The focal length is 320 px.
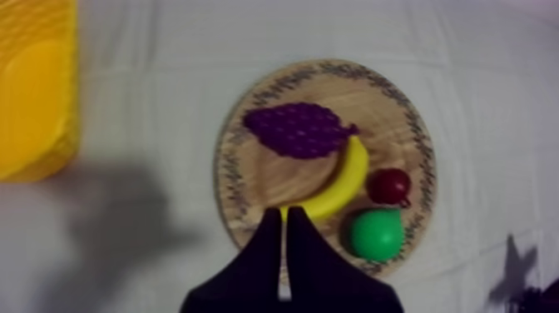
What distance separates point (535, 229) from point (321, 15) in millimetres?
621

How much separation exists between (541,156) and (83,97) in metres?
0.912

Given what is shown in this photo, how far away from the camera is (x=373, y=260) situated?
1.251 ft

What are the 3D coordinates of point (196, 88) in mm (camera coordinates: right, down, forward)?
(-112, -95, 420)

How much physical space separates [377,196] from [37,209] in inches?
18.53

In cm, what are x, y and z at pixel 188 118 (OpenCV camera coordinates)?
(-12.0, -5.3, 41.1)

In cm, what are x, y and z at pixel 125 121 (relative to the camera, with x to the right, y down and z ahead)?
(-20.5, -5.0, 39.1)

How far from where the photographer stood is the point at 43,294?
0.320m

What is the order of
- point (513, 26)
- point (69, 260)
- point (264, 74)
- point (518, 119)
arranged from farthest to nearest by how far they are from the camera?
point (513, 26), point (518, 119), point (264, 74), point (69, 260)

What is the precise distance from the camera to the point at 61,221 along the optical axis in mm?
347

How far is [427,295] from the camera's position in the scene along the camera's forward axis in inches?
17.18

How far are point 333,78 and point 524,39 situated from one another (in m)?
0.658

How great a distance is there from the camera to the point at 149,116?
0.399 metres

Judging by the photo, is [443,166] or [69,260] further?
[443,166]

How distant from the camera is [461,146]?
1.657 ft

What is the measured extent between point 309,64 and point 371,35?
145 mm

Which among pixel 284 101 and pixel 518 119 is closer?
pixel 284 101

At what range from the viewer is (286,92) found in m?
0.434

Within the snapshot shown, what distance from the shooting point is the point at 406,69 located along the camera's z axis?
1.659 feet

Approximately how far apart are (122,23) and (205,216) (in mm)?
310

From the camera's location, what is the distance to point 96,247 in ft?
1.155

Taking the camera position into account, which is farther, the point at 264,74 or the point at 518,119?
the point at 518,119

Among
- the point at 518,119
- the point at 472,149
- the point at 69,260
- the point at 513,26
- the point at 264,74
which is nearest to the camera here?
the point at 69,260
